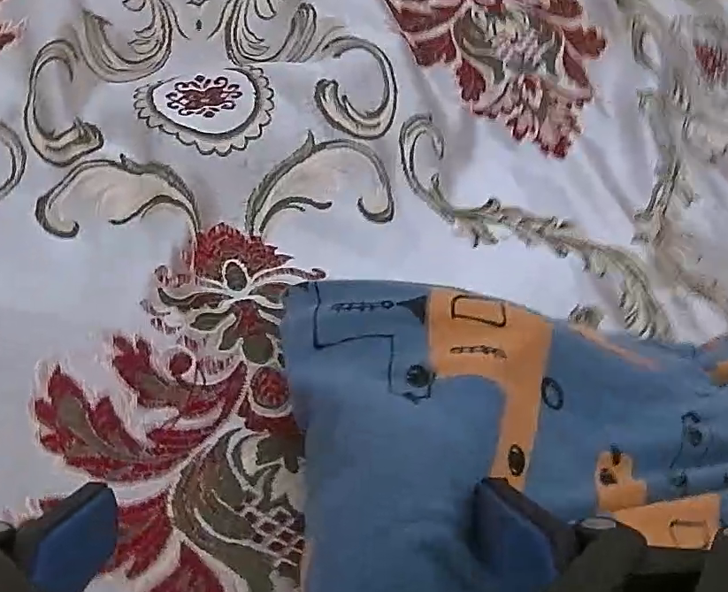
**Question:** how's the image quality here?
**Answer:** it's bright enough to see everything clearly, though the picture is a bit soft and grainy.

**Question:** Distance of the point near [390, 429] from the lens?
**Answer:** Looks like 15.2 centimeters.

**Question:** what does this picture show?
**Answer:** a blue and orange piece of fabric with dark line drawings on it lies on a pale floral cloth, with two blue-tipped gripper fingers at the bottom edge.

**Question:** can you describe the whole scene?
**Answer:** a pale cloth with red flowers and beige and olive scrollwork fills most of the view. on top of it, toward the lower right, is a blue fabric item with orange patches and dark printed outlines. the dark gripper with blue finger pads reaches in from the bottom.

